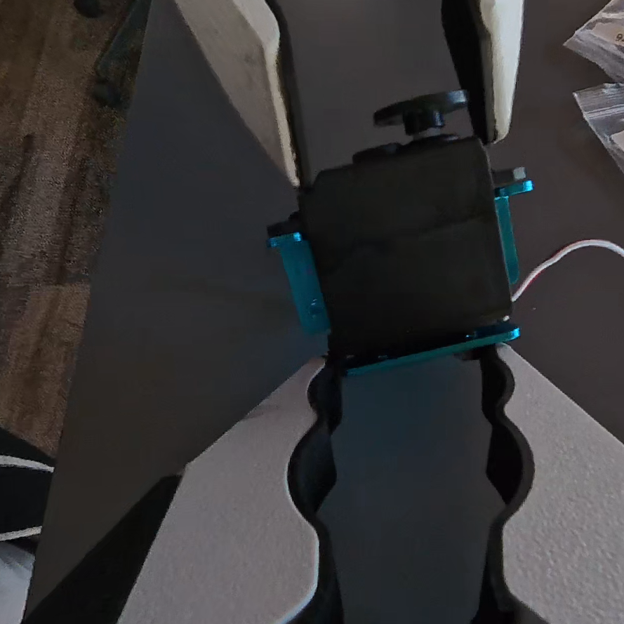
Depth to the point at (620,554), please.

2.6 inches.

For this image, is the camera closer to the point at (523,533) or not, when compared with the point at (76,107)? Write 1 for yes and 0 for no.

1

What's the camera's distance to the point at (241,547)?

3.1 inches.

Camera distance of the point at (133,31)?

73.8 inches.

